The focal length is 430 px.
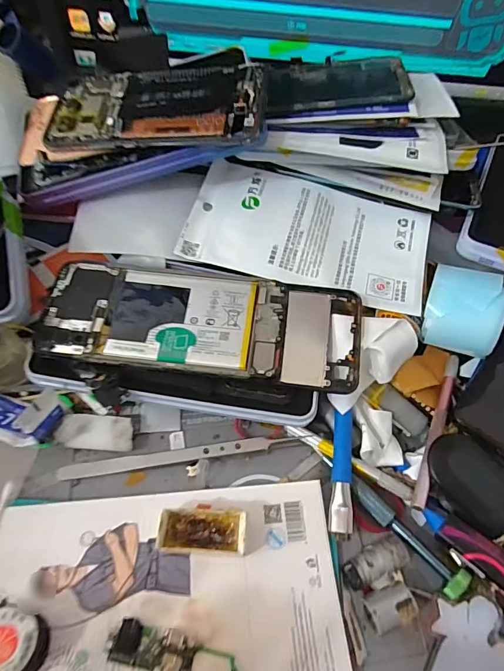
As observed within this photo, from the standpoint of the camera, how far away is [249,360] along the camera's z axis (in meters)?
0.273

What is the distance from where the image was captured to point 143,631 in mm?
218

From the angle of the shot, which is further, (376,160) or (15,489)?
(376,160)

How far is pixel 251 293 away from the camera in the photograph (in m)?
0.291

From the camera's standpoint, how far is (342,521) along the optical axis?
250mm

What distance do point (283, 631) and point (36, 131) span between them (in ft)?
1.265

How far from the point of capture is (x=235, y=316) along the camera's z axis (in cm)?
28.4

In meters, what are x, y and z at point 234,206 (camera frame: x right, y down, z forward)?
(-0.013, -0.100, 0.333)

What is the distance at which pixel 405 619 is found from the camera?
222 mm

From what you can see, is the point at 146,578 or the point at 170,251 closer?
the point at 146,578

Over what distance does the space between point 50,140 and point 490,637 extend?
422 mm

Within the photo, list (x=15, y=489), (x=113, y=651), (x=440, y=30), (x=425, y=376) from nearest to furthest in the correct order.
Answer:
(x=113, y=651) → (x=15, y=489) → (x=425, y=376) → (x=440, y=30)

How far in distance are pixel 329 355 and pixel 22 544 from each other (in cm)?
21.2

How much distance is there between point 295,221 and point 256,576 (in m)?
0.239

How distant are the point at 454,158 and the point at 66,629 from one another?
1.297 feet

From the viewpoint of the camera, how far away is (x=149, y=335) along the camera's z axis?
0.911ft

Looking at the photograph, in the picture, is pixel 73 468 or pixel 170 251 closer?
pixel 73 468

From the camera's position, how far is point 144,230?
32.1cm

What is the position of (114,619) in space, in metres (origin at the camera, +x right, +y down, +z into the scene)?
(-0.070, 0.146, 0.221)

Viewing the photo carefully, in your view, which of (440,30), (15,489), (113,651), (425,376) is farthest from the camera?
(440,30)

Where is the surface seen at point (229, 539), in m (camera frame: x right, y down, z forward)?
(-0.012, 0.112, 0.235)

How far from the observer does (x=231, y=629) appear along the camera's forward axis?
0.222 meters

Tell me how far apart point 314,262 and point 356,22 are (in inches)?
8.17
